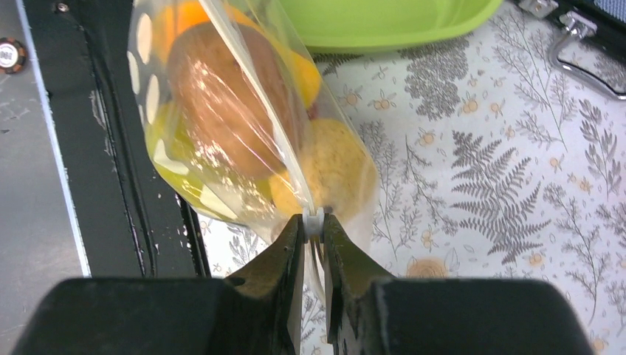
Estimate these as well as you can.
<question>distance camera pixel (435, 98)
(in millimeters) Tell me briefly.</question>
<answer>The camera is 349 mm from pixel (435, 98).</answer>
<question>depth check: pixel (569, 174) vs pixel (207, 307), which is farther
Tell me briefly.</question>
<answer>That would be pixel (569, 174).</answer>
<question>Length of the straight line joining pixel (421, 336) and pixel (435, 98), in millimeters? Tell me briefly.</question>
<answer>Close to 357 mm.</answer>
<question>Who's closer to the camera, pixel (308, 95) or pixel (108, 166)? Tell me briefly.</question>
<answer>Pixel (308, 95) sits closer.</answer>
